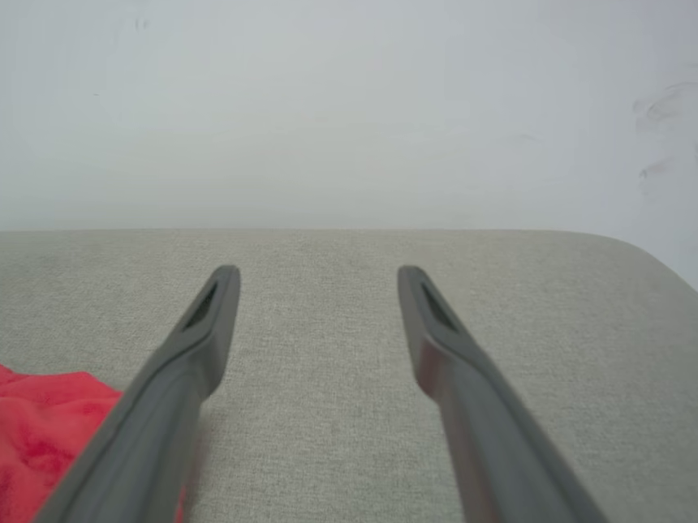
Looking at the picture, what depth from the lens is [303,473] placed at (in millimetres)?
235

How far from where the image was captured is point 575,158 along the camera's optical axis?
2.029 ft

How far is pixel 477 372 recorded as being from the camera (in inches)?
3.00

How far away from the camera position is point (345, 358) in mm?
307

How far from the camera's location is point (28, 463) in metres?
0.200

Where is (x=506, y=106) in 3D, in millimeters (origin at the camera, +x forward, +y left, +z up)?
(581, -226, 223)

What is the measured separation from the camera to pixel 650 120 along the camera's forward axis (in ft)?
1.931

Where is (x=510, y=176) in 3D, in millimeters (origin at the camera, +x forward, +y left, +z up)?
(635, -249, 133)

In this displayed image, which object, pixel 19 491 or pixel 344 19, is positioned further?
pixel 344 19

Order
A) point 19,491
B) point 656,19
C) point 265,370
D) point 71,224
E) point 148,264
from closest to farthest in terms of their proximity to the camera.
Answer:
point 19,491
point 265,370
point 148,264
point 656,19
point 71,224

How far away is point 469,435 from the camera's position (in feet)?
0.223

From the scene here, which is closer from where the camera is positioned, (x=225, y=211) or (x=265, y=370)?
(x=265, y=370)

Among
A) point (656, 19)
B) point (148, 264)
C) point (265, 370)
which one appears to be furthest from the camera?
point (656, 19)

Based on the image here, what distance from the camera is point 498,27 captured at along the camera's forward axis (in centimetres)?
53.0

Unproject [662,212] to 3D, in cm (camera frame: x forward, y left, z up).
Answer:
(66.1, -50.1, 8.0)

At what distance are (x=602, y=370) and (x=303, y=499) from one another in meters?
0.238

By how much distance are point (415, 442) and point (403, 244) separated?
0.855 feet

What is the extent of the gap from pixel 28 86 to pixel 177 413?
77.3 cm

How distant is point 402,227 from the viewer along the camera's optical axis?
0.689m

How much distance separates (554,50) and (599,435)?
1.636 ft

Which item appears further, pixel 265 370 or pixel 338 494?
pixel 265 370

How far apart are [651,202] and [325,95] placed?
0.539 m

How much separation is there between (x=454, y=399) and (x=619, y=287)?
412 millimetres
